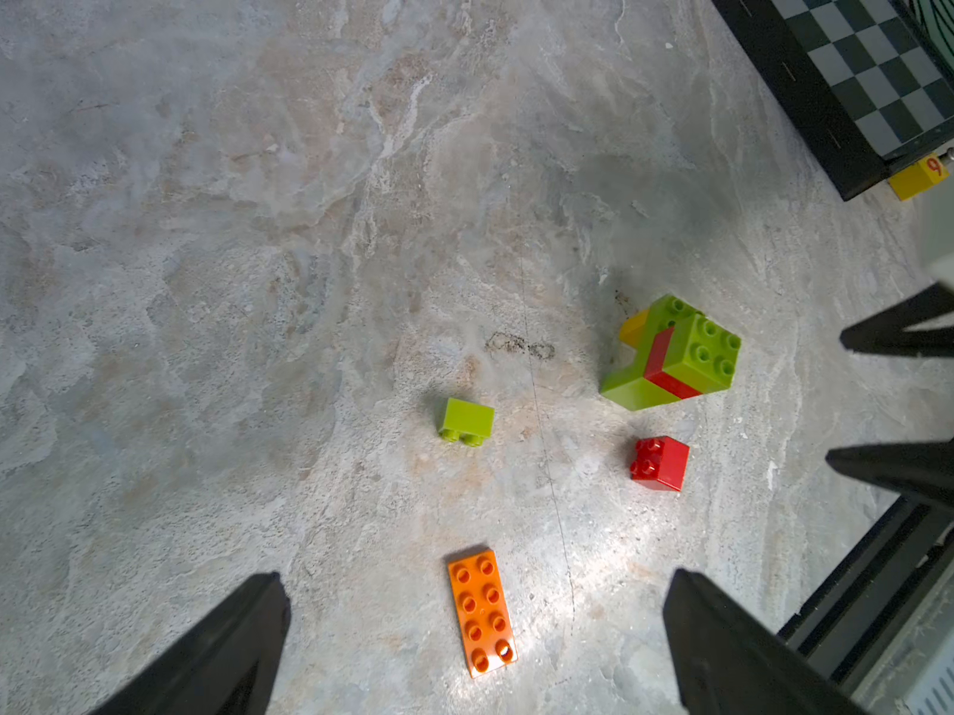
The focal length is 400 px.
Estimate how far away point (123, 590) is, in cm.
23.1
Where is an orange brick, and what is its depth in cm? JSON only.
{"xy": [474, 577], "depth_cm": 26.1}
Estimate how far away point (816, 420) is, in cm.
35.1
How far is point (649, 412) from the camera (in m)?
0.322
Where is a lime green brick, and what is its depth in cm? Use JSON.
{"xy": [466, 423], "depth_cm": 26.0}
